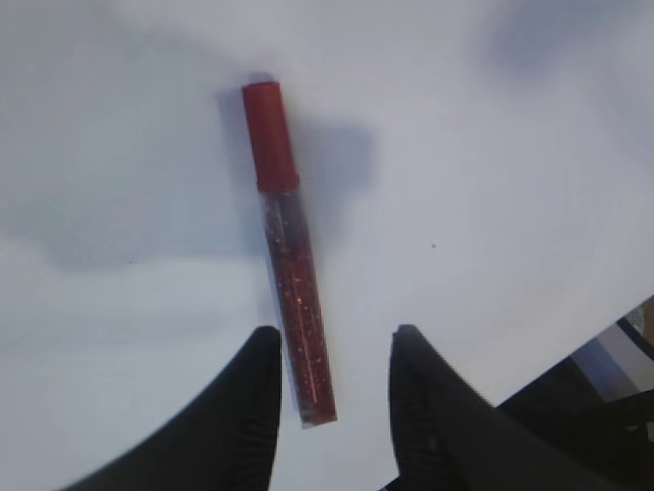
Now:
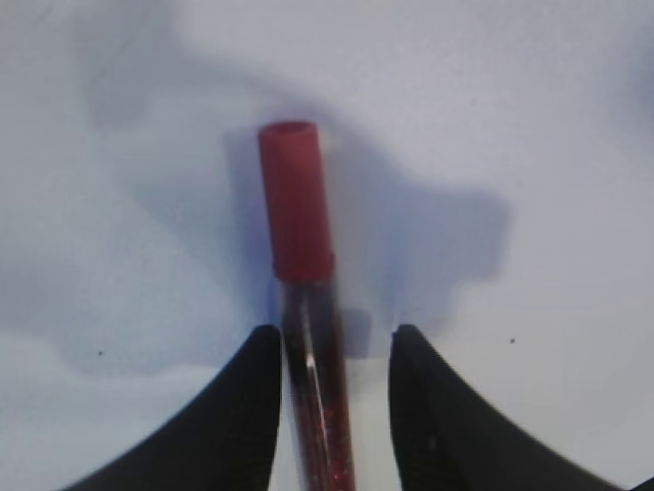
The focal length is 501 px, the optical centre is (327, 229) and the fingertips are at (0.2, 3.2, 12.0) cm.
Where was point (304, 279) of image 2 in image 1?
[278, 191]
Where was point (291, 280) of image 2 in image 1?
[270, 192]
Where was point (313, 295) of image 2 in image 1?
[283, 202]
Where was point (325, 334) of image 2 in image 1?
[295, 232]
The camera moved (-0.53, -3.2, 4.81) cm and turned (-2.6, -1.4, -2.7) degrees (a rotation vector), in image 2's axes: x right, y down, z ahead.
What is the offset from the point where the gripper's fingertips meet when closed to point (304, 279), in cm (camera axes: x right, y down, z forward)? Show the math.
In image 1: (278, 191)
Lens distortion: small
With the camera's turn undone = (278, 191) rotated by (2.6, 1.4, 2.7) degrees = (293, 166)
Disparity in y = 166 − 279 = -113 px
Pixels from centre = 166 − 229 = -63 px
Depth = (focal length × move down − pixels from centre × move ahead) ÷ disparity = (501 × (-3.2) − (-63) × 4.81) ÷ (-113) = (-1603.2 − (-303.03)) ÷ (-113) = -1300.17 ÷ (-113) = 11.5 cm
Right of the camera = (x − centre x) × depth ÷ focal length = (304 − 327) × 11.5 ÷ 501 = -0.5 cm
Down from the camera = (y − centre y) × depth ÷ focal length = (279 − 229) × 11.5 ÷ 501 = 1.1 cm
From the fingertips = (right, down, depth) − fingertips = (-0.5, 1.1, 11.5) − (0.2, 3.2, 12.0) = (-0.7, -2.1, -0.5) cm
Between the fingers? no
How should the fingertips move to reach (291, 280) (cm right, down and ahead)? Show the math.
In image 1: (270, 192)
Lens distortion: small
With the camera's turn undone = (270, 192) rotated by (2.6, 1.4, 2.7) degrees = (284, 167)
Disparity in y = 167 − 280 = -113 px
Pixels from centre = 167 − 229 = -62 px
Depth = (focal length × move down − pixels from centre × move ahead) ÷ disparity = (501 × (-3.2) − (-62) × 4.81) ÷ (-113) = (-1603.2 − (-298.22)) ÷ (-113) = -1304.98 ÷ (-113) = 11.5 cm
Right of the camera = (x − centre x) × depth ÷ focal length = (291 − 327) × 11.5 ÷ 501 = -0.8 cm
Down from the camera = (y − centre y) × depth ÷ focal length = (280 − 229) × 11.5 ÷ 501 = 1.2 cm
From the fingertips = (right, down, depth) − fingertips = (-0.8, 1.2, 11.5) − (0.2, 3.2, 12.0) = (-1.0, -2.0, -0.5) cm
Between the fingers? no
